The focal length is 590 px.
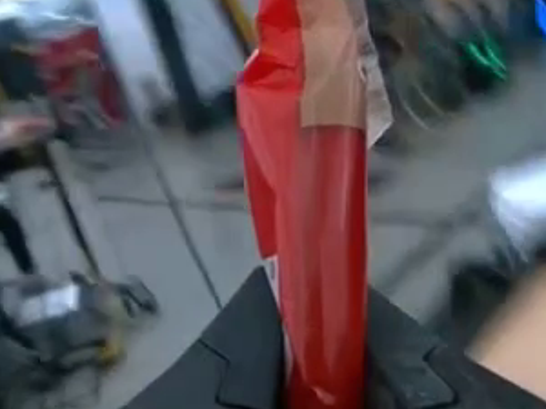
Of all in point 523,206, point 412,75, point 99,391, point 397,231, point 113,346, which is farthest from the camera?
point 412,75

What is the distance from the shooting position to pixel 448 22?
4493 mm

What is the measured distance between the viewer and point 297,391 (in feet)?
0.241

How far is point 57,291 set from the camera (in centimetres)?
293.8

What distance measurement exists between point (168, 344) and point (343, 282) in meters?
2.538

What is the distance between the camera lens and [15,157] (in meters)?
2.703

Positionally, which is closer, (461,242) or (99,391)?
(99,391)

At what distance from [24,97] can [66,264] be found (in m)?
1.008

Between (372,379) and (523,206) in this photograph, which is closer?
(372,379)

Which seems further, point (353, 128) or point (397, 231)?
point (397, 231)

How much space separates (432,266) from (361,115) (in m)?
2.504

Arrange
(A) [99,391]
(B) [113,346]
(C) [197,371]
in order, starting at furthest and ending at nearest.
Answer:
(B) [113,346]
(A) [99,391]
(C) [197,371]

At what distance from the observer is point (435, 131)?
4.231 meters

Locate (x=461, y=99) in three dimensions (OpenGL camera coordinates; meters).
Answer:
(1.472, 0.828, -4.679)

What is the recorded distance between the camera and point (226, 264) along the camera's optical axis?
3.127 m

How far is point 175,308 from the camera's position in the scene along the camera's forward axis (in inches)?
111.05

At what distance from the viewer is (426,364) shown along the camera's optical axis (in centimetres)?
6.9

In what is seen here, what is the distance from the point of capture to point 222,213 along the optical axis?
3.913 meters

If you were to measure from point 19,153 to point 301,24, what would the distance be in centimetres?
287.2

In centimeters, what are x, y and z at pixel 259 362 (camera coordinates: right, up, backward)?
(-0.2, -1.9, -7.0)

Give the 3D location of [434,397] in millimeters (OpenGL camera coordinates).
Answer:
(17, -20, -62)

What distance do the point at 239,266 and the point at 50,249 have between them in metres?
1.123

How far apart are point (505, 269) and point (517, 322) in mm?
76
